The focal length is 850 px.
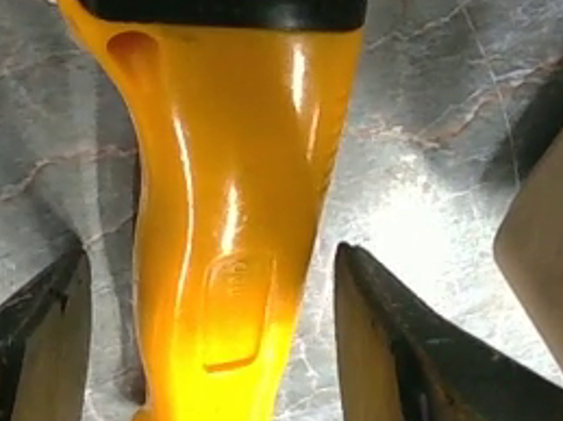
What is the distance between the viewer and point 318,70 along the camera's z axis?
0.11 m

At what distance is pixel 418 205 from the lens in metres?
0.17

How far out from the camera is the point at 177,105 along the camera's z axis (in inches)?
4.35

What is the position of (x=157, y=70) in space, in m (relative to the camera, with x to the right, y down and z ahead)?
(-0.016, -0.018, 0.107)

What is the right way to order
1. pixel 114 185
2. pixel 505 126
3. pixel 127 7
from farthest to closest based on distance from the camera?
pixel 505 126, pixel 114 185, pixel 127 7

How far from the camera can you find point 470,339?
4.12 inches

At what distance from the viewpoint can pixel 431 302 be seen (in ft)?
0.63

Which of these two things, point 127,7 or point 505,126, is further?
point 505,126

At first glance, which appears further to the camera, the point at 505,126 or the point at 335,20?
the point at 505,126

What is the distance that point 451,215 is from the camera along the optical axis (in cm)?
17.4

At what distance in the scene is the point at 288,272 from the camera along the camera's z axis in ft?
0.45

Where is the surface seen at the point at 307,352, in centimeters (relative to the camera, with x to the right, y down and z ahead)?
(0.5, 3.1, 19.0)

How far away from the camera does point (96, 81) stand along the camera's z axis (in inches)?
4.90

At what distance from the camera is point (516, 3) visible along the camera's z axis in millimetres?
142

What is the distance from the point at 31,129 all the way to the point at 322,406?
0.11 meters

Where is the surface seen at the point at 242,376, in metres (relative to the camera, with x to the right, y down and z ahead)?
(-0.007, 0.029, 0.152)

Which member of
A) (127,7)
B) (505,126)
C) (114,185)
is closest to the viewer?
(127,7)

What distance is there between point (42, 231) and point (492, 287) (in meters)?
0.10

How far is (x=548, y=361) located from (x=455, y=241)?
66 mm

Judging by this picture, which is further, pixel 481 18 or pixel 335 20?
pixel 481 18

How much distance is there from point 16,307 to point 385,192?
76 millimetres

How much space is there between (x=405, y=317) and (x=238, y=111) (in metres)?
0.03
